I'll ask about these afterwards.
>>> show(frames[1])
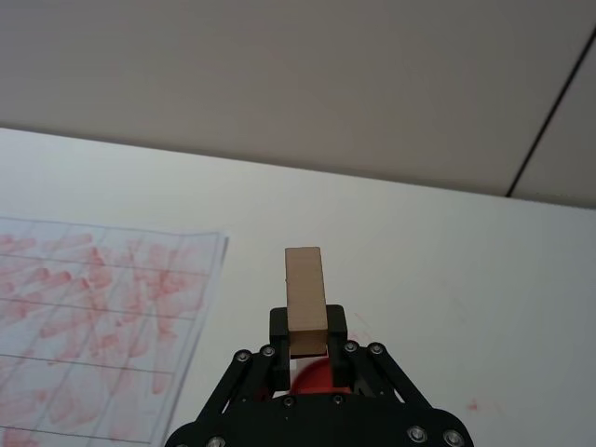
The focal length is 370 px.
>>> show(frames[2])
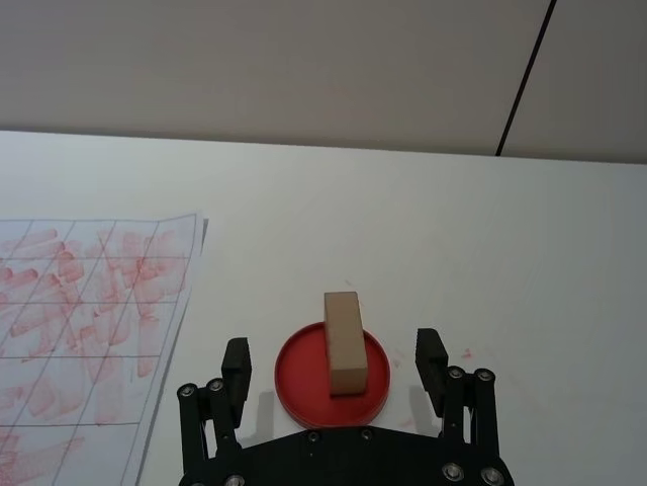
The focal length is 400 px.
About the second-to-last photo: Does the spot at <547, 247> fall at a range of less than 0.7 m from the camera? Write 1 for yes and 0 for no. 1
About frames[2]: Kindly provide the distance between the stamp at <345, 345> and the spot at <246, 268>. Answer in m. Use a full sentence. As the crow flies, the stamp at <345, 345> to the spot at <246, 268> is 0.115 m.
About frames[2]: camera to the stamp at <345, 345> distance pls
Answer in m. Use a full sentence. Along the camera's viewing axis, the stamp at <345, 345> is 0.209 m out.
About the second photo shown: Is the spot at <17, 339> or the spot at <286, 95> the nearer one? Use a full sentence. Depth-wise, of the spot at <17, 339> and the spot at <286, 95>, the nearer is the spot at <17, 339>.
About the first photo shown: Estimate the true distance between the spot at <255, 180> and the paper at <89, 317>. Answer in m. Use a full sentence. The straight-line distance between the spot at <255, 180> and the paper at <89, 317> is 0.187 m.
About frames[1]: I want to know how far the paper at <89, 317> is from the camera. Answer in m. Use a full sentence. The distance from the camera to the paper at <89, 317> is 0.259 m.
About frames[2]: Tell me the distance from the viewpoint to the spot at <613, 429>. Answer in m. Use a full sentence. Along the camera's viewing axis, the spot at <613, 429> is 0.219 m out.
